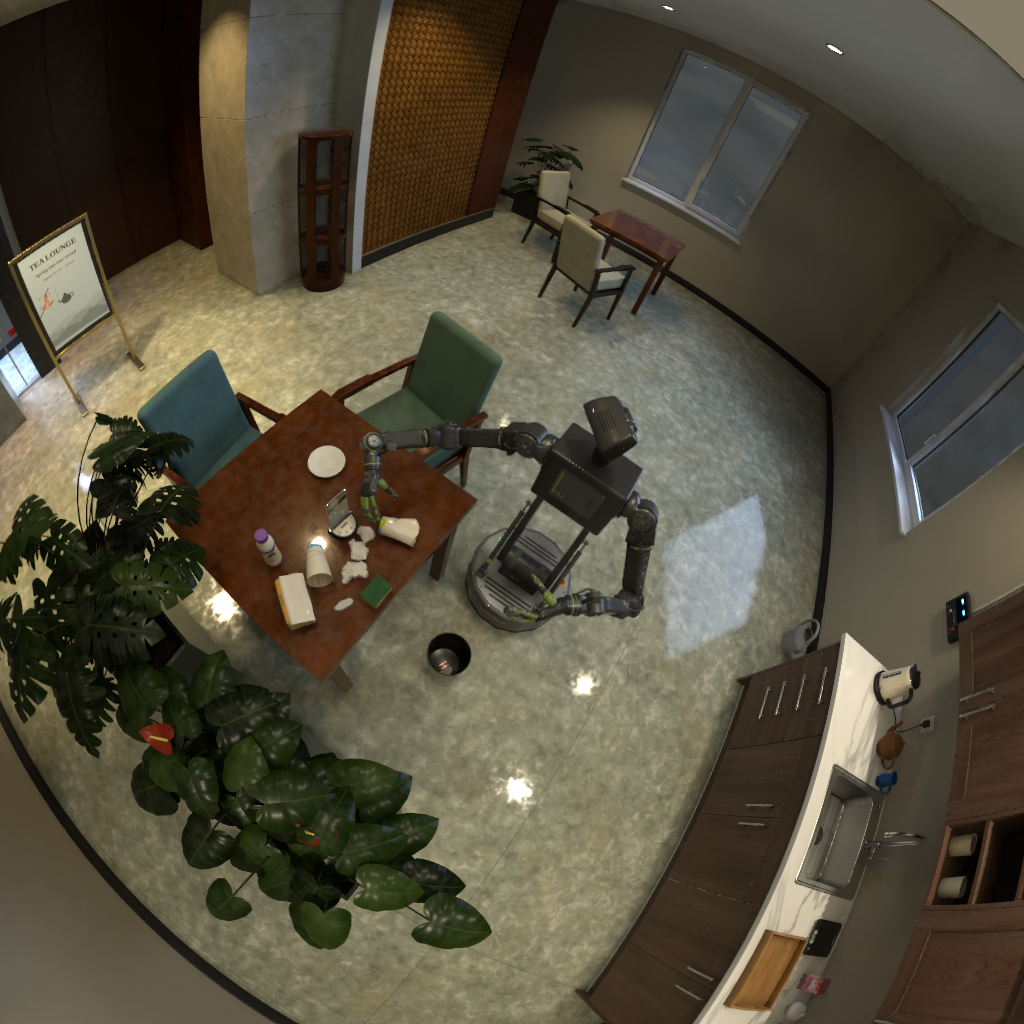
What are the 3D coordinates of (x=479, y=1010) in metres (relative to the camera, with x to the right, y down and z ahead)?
(-0.158, 2.420, 1.131)

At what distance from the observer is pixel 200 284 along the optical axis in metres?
3.02

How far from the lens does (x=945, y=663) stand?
4.460 ft

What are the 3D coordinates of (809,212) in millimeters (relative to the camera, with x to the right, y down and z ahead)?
(3416, -3439, 3403)

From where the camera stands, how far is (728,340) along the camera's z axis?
4.56 metres

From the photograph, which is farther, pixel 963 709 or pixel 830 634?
pixel 830 634

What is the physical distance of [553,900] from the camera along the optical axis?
1547 mm

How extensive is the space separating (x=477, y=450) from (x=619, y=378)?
60.86 inches

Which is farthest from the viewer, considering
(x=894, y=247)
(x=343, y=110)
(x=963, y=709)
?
(x=894, y=247)

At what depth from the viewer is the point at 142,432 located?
1136 millimetres

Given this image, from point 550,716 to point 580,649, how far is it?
40.5 cm

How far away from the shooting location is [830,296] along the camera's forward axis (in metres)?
3.93

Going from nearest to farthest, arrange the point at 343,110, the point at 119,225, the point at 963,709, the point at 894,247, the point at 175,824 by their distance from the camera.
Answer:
the point at 963,709
the point at 175,824
the point at 343,110
the point at 119,225
the point at 894,247

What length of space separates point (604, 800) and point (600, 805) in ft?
0.11

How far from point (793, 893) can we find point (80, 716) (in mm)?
2381

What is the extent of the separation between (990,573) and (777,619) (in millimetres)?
1586

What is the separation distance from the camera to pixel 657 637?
7.923 ft

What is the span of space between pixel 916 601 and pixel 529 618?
246.6cm

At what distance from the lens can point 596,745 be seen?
202.0cm

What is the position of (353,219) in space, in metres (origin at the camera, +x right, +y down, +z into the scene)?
(-1.341, -2.474, 2.988)

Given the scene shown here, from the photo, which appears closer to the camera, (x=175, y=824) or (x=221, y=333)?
(x=175, y=824)

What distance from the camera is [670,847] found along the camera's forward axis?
178.3cm

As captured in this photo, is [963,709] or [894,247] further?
[894,247]
